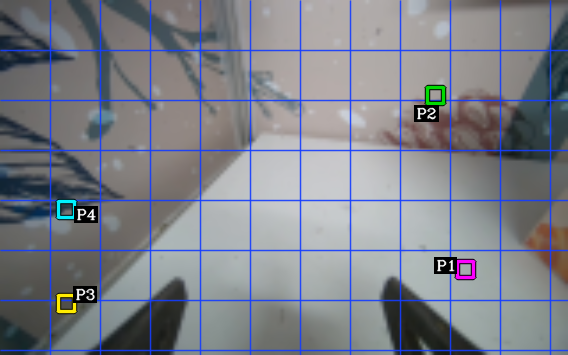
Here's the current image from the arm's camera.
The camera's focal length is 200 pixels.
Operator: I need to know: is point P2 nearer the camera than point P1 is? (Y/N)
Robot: N
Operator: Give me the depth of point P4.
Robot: about 0.231 m
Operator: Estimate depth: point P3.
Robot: about 0.241 m
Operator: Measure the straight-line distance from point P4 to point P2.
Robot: about 0.600 m
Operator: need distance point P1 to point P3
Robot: about 0.461 m
